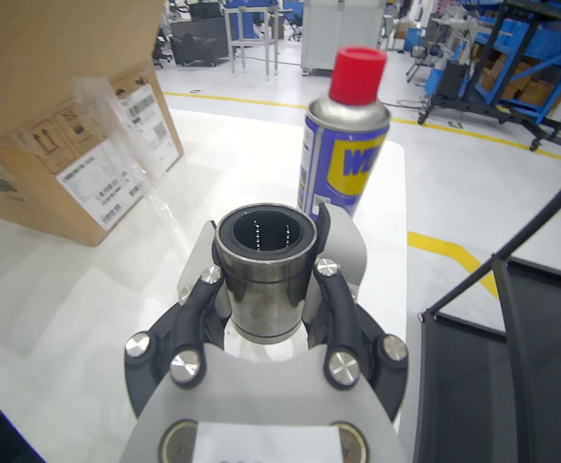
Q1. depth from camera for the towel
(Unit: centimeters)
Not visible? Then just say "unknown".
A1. unknown

Q2. In this picture, how far from the camera is the upright steel linear bearing, in centimeters? Not visible? Then just say "unknown".
A2. Approximately 8.8 centimetres.

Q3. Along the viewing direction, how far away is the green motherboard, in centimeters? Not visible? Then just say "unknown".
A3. unknown

Q4. Which has the lower depth value, point (447, 141) or point (101, 232)?
A4. Closer: point (101, 232)

Q5. Now determine: the red cap or point (448, 351), which is farther from the camera? Not visible? Then just say "unknown".
A5. I think point (448, 351).

